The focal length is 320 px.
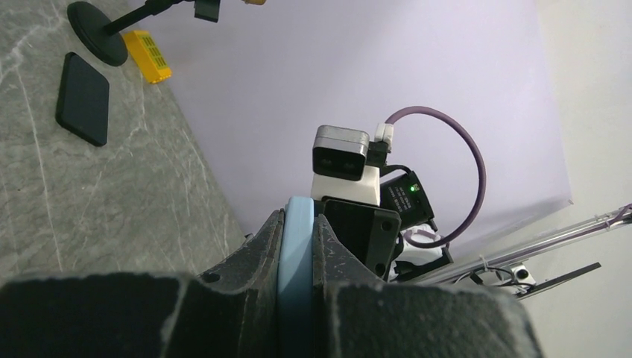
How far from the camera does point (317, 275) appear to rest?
0.080 m

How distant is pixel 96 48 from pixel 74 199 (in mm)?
289

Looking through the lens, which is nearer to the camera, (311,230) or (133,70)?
(311,230)

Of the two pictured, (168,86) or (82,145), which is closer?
(82,145)

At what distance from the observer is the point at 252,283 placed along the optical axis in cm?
7.1

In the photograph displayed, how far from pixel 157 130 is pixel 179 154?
0.221 feet

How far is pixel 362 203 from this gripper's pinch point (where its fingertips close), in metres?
0.129

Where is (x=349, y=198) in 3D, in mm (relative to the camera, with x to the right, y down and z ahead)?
(29, 14, 269)

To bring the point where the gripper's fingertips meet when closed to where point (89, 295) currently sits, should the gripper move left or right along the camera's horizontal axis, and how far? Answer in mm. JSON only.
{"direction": "left", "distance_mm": 18}

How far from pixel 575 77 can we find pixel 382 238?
904 mm

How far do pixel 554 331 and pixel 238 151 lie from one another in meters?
1.160

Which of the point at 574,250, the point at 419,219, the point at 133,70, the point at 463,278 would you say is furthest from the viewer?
the point at 574,250

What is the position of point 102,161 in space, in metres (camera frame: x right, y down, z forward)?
(-0.306, -0.028, 0.459)

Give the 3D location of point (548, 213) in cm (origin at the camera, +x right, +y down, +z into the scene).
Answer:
(66.6, 9.3, 91.0)

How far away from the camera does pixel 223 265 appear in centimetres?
8.6

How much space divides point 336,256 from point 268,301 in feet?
0.076

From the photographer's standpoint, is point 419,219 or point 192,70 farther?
point 192,70

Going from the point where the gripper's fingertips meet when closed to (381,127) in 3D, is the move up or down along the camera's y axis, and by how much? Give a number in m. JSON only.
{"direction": "up", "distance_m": 0.061}

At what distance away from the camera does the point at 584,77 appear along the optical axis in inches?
32.43

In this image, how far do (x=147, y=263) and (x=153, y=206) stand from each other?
0.102 meters

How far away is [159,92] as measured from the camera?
0.699m

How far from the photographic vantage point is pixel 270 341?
8.6 cm

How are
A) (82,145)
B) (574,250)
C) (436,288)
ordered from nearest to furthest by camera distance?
1. (436,288)
2. (82,145)
3. (574,250)

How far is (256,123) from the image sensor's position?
2.643 feet

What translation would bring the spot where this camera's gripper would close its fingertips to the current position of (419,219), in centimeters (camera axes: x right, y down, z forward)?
(11.5, 2.3, 18.5)

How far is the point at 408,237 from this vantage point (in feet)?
1.569

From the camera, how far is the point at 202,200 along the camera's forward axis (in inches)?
27.36
